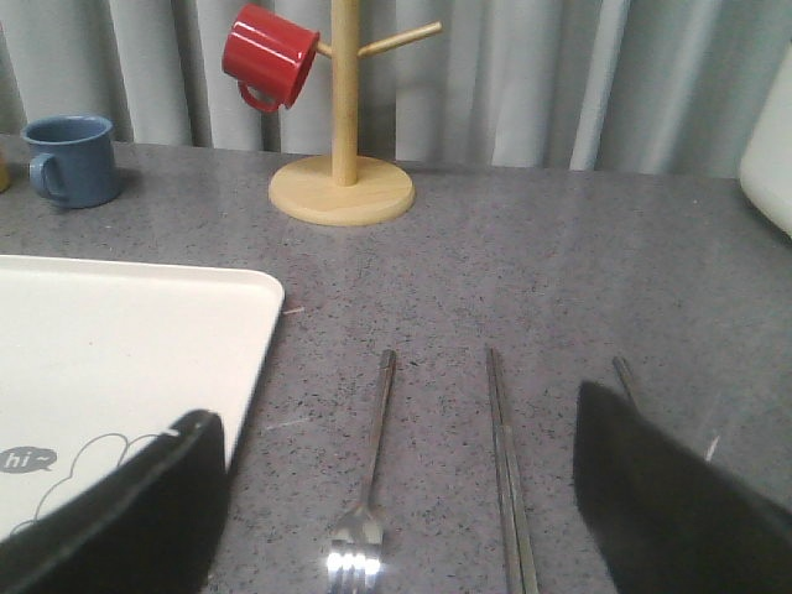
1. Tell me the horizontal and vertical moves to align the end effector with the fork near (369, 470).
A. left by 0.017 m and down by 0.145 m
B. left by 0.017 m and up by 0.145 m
A
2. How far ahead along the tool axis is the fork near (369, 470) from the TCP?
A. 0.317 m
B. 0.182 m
B
